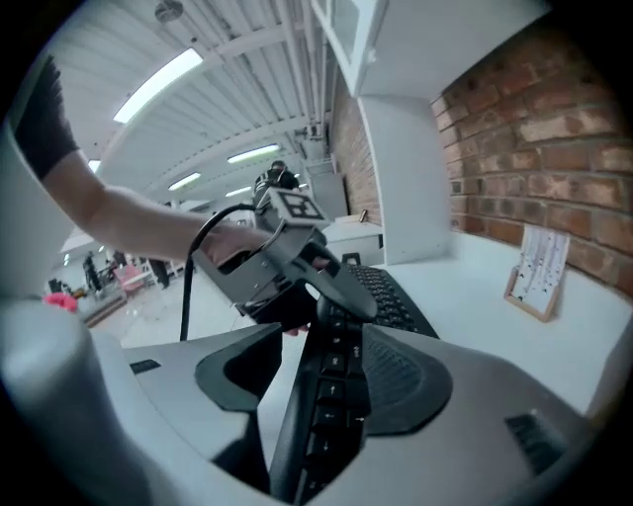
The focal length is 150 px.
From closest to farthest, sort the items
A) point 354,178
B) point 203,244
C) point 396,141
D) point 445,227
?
point 203,244
point 396,141
point 445,227
point 354,178

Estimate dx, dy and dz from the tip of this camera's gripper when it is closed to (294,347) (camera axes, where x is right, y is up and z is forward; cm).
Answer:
(-3.2, -10.2, 10.8)

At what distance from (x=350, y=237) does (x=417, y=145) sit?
72.2 cm

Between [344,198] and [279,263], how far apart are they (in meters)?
2.449

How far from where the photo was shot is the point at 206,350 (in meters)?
0.049

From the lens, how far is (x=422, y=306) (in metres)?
0.241

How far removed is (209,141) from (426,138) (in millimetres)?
3921

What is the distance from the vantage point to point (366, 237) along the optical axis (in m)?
1.005

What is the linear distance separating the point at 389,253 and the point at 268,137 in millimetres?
3660

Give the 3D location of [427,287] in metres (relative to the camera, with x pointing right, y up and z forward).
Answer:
(0.249, -0.082, 0.292)

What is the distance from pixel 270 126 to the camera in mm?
2457

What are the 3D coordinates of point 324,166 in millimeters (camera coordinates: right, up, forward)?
(129, 1734, 2807)

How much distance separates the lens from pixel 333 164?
9.057 ft

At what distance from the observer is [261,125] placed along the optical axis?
2408 millimetres

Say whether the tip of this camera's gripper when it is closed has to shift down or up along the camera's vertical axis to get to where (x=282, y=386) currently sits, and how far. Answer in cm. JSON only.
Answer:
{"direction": "down", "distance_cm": 12.1}

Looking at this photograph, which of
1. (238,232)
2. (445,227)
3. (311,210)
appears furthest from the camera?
(445,227)

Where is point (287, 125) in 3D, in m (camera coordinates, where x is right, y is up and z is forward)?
(-0.630, 2.550, 2.448)

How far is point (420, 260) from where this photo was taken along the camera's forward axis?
41.2 cm

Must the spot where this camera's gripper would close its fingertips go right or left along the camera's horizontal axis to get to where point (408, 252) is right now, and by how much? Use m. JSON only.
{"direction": "right", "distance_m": 0.284}

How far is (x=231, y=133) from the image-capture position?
2.393m

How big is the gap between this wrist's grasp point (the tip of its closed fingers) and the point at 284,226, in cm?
9.1

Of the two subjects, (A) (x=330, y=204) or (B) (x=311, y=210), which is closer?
(B) (x=311, y=210)

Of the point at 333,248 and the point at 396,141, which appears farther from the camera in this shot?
the point at 333,248

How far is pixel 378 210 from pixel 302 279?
125.6 centimetres

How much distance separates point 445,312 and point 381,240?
0.848m

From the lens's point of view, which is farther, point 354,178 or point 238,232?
point 354,178

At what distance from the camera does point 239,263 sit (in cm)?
13.7
